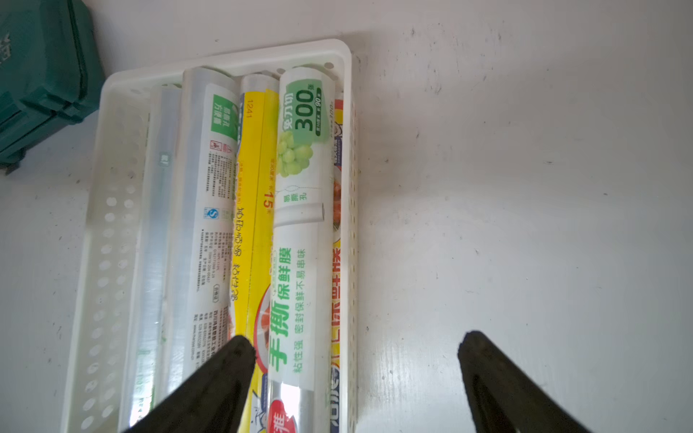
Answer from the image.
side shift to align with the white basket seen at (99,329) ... 24.1 centimeters to the left
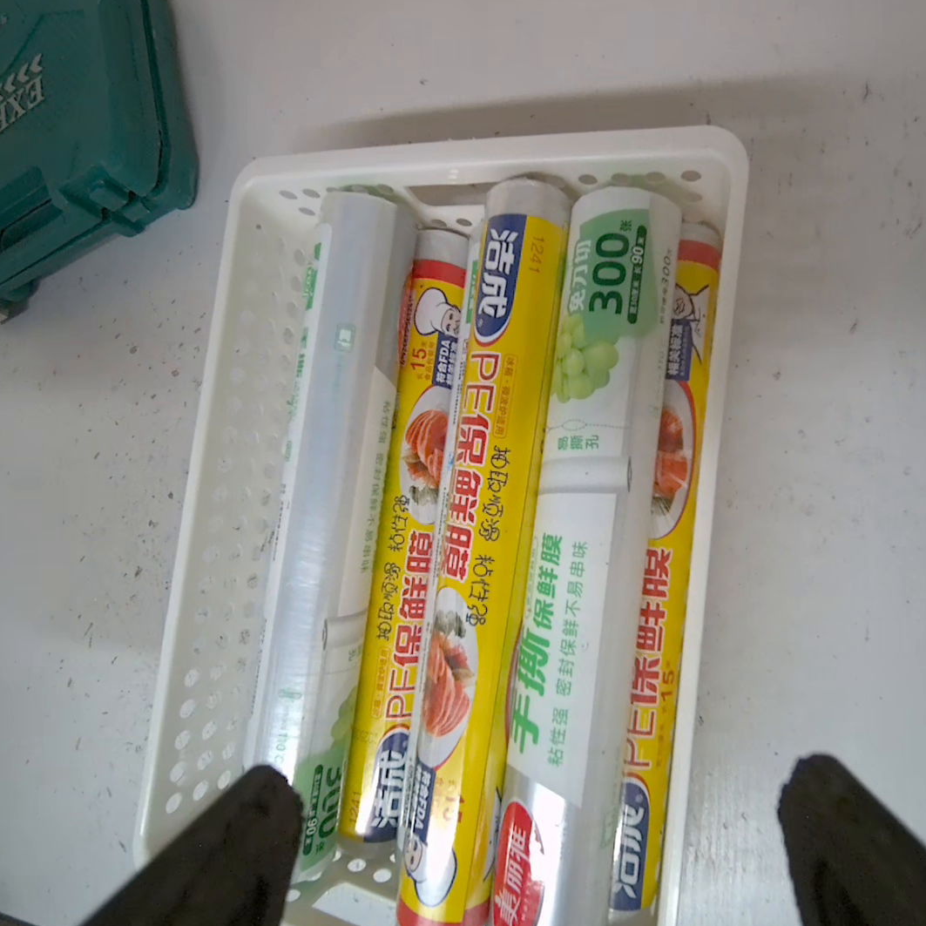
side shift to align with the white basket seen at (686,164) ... 6.5 centimeters to the right
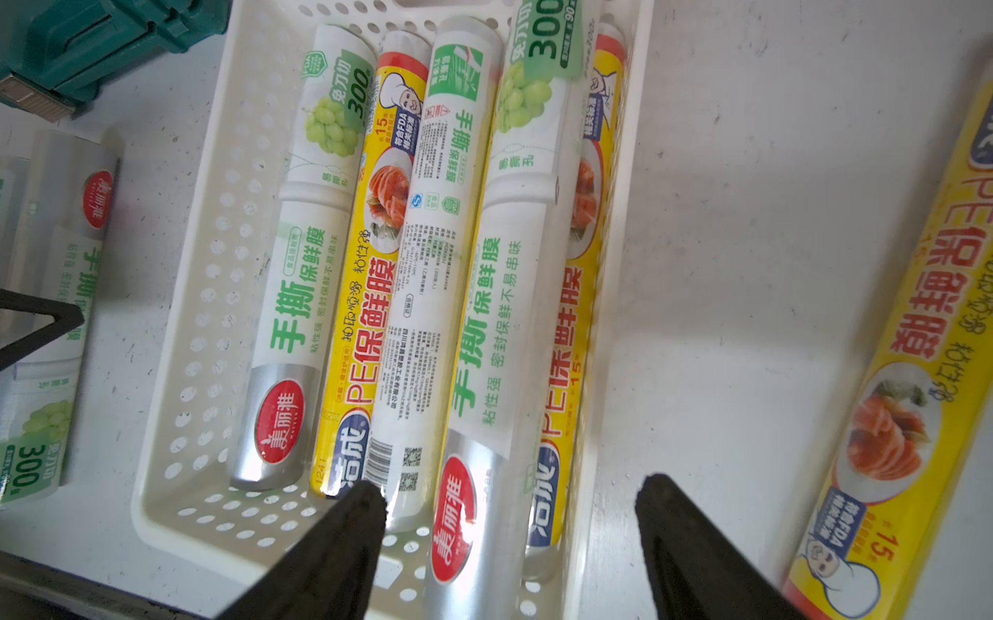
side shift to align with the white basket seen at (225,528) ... 16.5 centimeters to the left
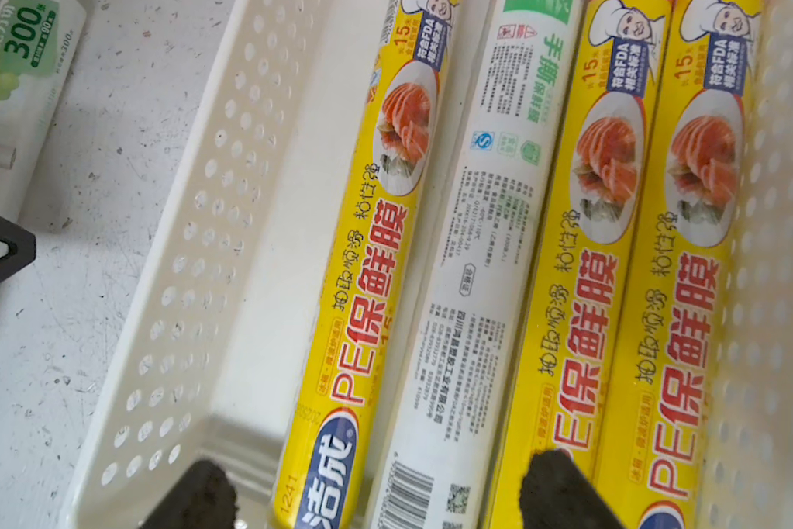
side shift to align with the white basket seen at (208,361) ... 8.4 centimeters to the left
